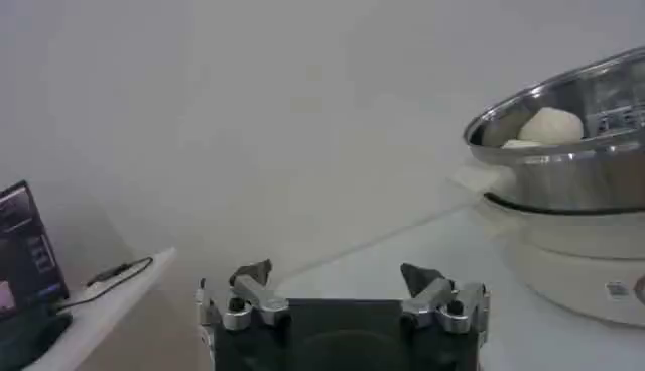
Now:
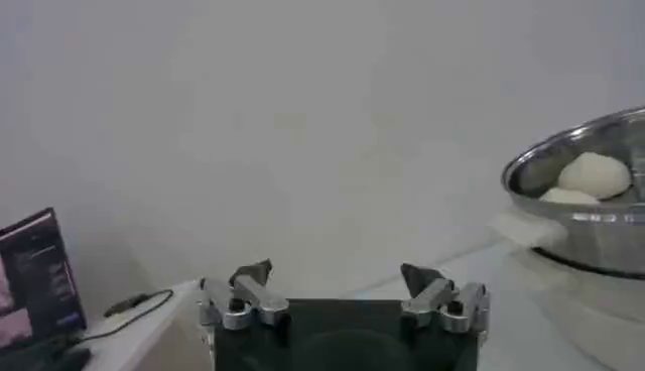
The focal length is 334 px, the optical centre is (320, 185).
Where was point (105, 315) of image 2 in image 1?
[86, 284]
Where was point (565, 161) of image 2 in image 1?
[526, 117]
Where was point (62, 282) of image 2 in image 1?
[42, 255]
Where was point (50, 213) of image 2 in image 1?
[24, 187]
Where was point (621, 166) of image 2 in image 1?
[576, 120]
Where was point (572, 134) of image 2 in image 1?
[532, 92]
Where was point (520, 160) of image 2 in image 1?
[483, 118]
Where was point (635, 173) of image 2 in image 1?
[588, 127]
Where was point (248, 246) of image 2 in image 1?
[227, 215]
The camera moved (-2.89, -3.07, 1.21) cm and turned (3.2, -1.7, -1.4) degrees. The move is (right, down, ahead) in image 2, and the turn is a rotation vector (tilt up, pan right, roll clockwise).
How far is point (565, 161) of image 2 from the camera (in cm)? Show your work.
Match in image 1: (526, 117)
Lens distortion: small
With the camera's turn undone = (526, 117) rotated by (-3.2, 1.7, 1.4) degrees = (539, 140)
Disparity in x = 539 - 565 = -26 px
Pixels from centre = 539 - 320 = 219 px
Depth = (focal length * move right - pixels from centre * move ahead) / disparity = (334 * (-2.89) - 219 * 1.21) / (-26) = (-965.26 - 264.99) / (-26) = -1230.25 / (-26) = 47.3 cm
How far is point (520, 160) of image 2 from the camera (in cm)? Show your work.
Match in image 1: (483, 118)
Lens distortion: small
With the camera's turn undone = (483, 118) rotated by (-3.2, 1.7, 1.4) degrees = (495, 140)
Disparity in x = 495 - 520 = -25 px
Pixels from centre = 495 - 320 = 175 px
Depth = (focal length * move right - pixels from centre * move ahead) / disparity = (334 * (-2.89) - 175 * 1.21) / (-25) = (-965.26 - 211.75) / (-25) = -1177.01 / (-25) = 47.1 cm
